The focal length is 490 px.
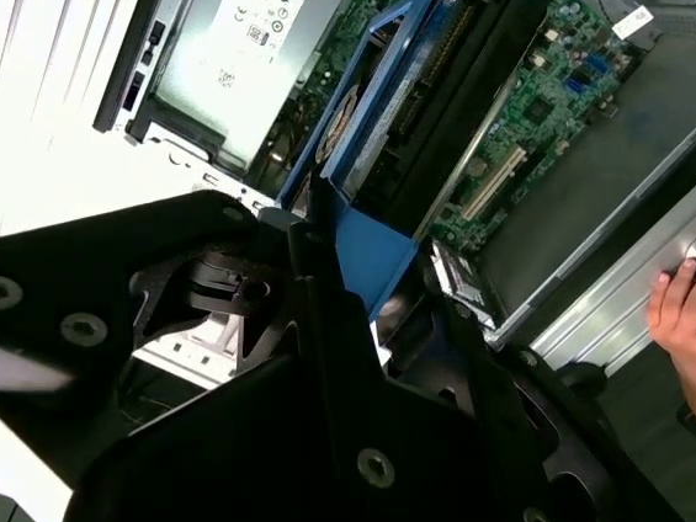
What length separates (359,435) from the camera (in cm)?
6.8

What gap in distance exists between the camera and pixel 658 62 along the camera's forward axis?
0.420 meters

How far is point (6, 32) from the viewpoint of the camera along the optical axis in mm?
432

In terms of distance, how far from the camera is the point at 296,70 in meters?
0.307

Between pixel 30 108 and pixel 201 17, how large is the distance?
28.9cm

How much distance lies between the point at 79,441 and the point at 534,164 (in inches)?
19.08

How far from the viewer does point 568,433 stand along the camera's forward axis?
0.104 m

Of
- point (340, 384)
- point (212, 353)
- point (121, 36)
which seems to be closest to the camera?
point (340, 384)

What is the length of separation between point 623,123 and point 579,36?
0.283ft

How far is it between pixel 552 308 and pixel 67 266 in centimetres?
36.7

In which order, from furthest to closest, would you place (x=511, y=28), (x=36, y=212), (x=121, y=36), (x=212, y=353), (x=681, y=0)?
(x=212, y=353) > (x=36, y=212) > (x=681, y=0) > (x=121, y=36) > (x=511, y=28)

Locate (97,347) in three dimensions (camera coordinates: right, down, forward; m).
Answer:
(-0.034, 0.012, 0.064)

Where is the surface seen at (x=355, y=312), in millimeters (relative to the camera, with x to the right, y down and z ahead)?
(1, 10, 94)

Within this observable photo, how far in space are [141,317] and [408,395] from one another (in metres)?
0.052

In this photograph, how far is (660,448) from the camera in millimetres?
2092

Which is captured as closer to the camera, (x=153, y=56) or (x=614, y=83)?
(x=153, y=56)

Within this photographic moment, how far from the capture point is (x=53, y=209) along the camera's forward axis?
0.521 metres

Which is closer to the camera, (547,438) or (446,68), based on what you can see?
(547,438)

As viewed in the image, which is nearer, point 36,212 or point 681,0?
point 681,0

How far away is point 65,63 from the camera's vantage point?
446mm

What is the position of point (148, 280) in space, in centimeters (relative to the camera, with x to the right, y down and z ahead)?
(-3.6, 0.3, 8.6)

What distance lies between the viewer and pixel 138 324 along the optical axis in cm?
9.2

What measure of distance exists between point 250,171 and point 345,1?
189 millimetres
